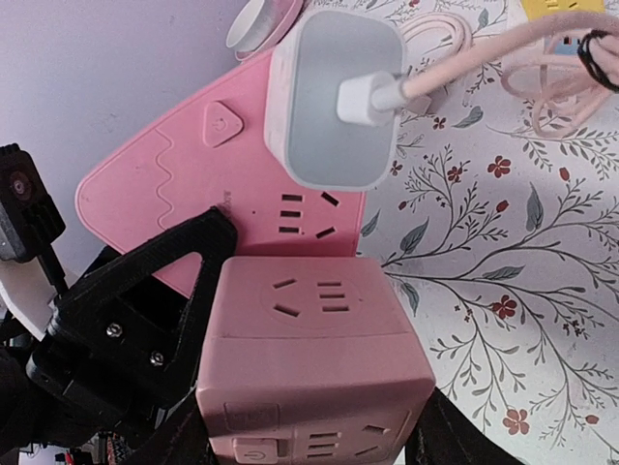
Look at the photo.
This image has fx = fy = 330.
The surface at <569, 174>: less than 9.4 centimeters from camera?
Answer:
No.
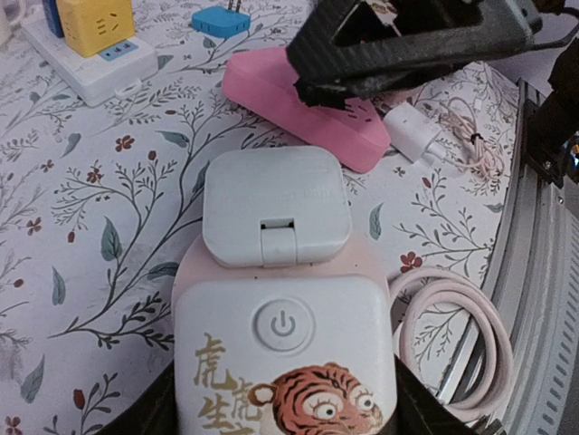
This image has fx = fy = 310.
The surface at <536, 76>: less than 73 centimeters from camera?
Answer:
Yes.
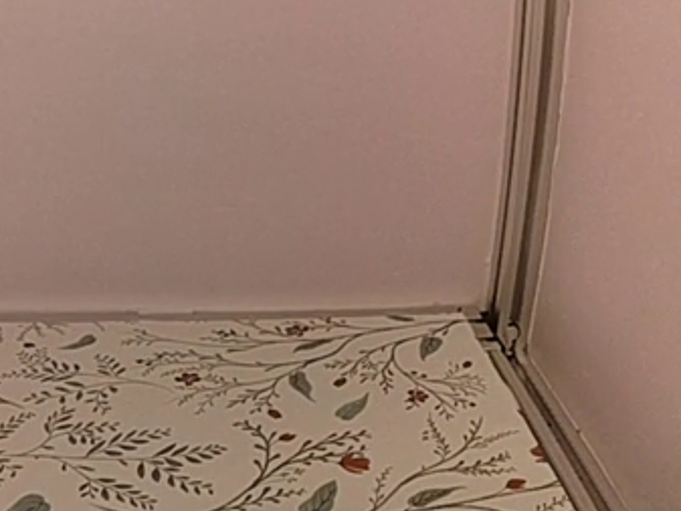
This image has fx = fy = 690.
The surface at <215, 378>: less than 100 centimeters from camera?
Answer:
Yes.
